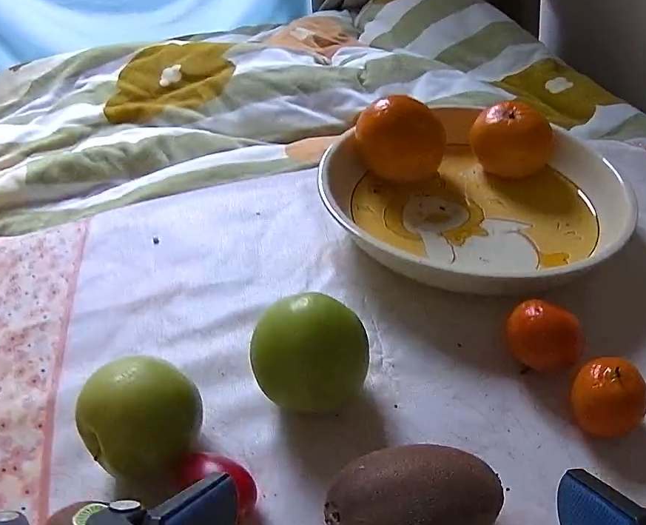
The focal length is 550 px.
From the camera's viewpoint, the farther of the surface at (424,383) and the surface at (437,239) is the surface at (437,239).
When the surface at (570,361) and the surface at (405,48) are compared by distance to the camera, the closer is the surface at (570,361).
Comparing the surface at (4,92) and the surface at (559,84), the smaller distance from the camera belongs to the surface at (559,84).
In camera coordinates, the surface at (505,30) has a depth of one thousand thirty-two millimetres.
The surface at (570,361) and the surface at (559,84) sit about eight hundred five millimetres from each other.
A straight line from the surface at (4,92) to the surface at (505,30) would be one thousand one hundred twenty-three millimetres long.
